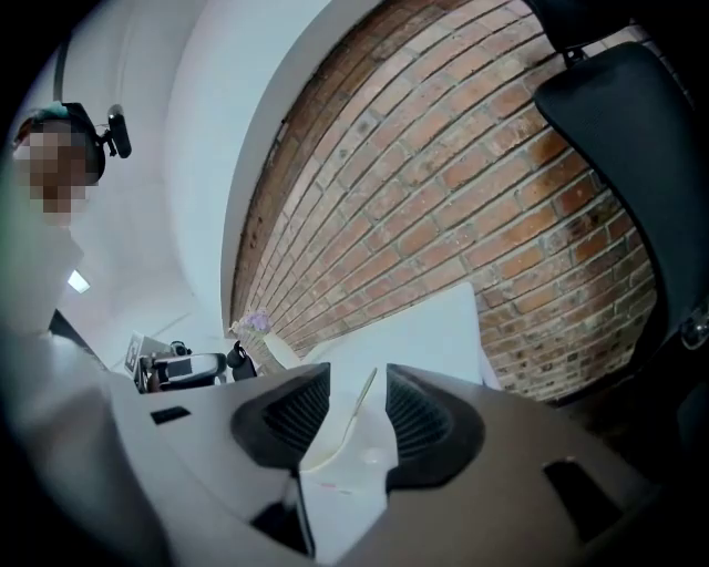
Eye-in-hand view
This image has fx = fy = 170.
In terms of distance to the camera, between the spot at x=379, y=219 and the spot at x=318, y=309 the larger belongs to the spot at x=318, y=309.
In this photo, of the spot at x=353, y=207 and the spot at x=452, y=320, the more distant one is the spot at x=353, y=207.
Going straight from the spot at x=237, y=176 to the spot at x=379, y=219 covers 49.4 cm.
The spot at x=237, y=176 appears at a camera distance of 43.3 cm.
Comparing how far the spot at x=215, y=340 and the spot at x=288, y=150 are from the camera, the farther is the spot at x=215, y=340.
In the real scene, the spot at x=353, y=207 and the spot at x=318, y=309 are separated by 46.6 cm, point to point.
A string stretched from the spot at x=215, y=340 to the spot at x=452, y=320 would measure 321.2 cm.
